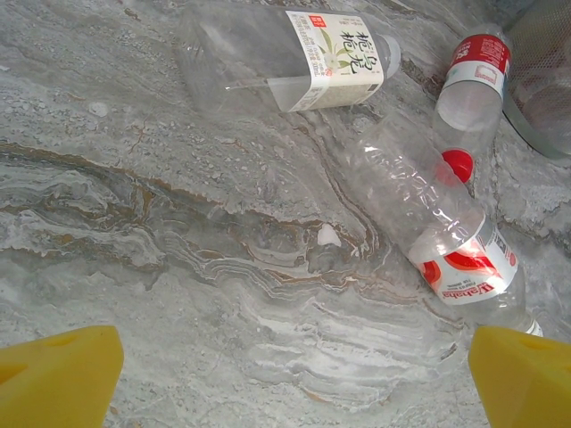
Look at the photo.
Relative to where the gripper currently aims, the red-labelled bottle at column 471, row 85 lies 17.7cm to the right and 3.9cm up.
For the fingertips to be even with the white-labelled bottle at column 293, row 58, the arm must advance 19.5cm.
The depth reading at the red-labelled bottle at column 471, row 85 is 34.7cm.
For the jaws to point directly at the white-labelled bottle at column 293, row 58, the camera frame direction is up.
